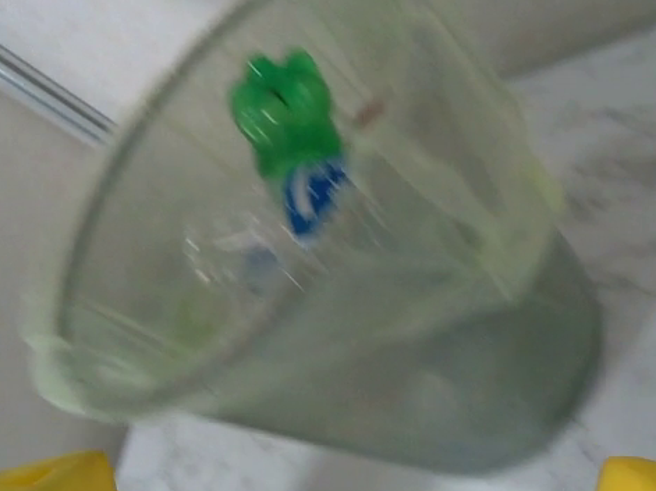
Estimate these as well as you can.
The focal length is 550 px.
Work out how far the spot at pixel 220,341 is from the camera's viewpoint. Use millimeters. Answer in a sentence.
Its depth is about 194 millimeters.
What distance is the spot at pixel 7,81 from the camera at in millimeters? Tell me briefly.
Looks like 769 millimeters.
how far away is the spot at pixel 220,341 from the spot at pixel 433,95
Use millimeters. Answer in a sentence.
It comes to 113 millimeters.
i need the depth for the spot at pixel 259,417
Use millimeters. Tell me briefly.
Approximately 248 millimeters.
